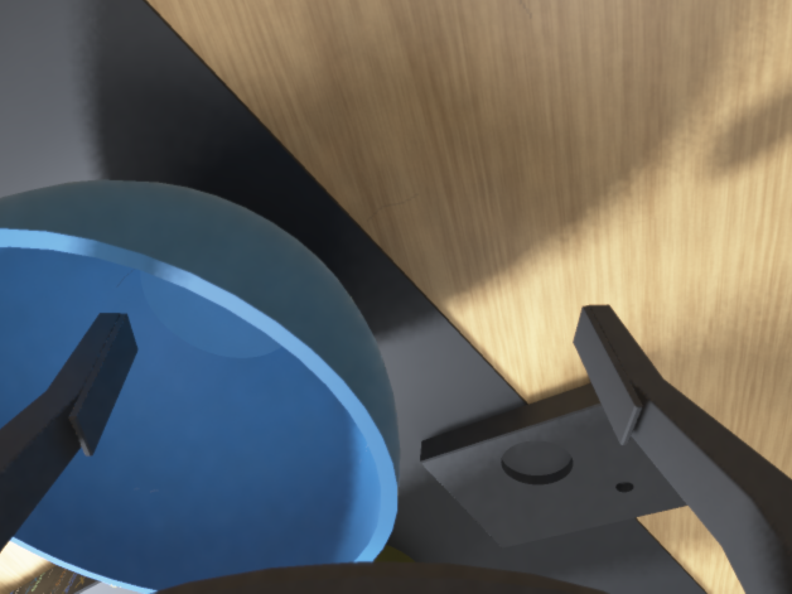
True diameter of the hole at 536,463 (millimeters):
22
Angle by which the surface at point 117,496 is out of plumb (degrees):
17
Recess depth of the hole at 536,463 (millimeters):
4
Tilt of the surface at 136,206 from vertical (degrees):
10
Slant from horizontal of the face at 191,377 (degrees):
42
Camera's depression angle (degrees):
52
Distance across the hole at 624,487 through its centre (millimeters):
5
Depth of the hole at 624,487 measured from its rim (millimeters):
3
